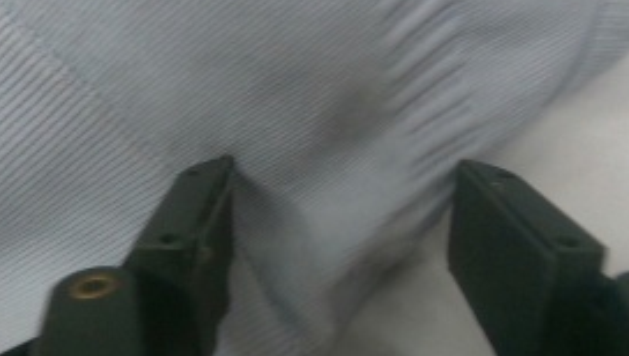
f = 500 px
### Camera-to-point at [188, 329] range? Round it.
Approx. 7 cm.

### Camera distance of the point at [385, 190]? Round it.
Approx. 9 cm.

### Give an estimate of the distance between the point at [576, 61] and the point at [574, 264]. Round it.
Approx. 5 cm.

### how far away is the point at [572, 327] from the camera in this shot
Round it.
Approx. 7 cm.

### which one closer to camera, the point at [428, 162] or the point at [597, 338]?
The point at [597, 338].

### Measure the straight-line distance from the point at [428, 162] to the point at [572, 327]. Round it.
Approx. 4 cm.

### how far away is the point at [188, 329] from the point at [385, 190]
Round it.
Approx. 4 cm.

### Which object lies further away from the lens, the point at [574, 264] or the point at [576, 61]?
The point at [576, 61].

